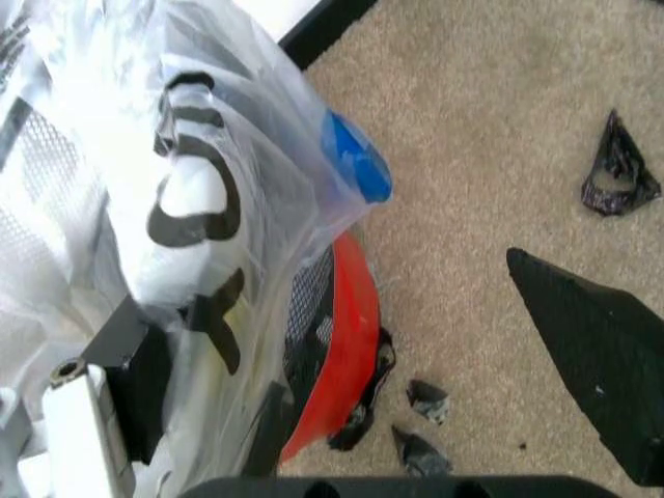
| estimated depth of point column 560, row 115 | 0.34 m |
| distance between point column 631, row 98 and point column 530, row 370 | 0.22 m |
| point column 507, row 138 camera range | 0.35 m |
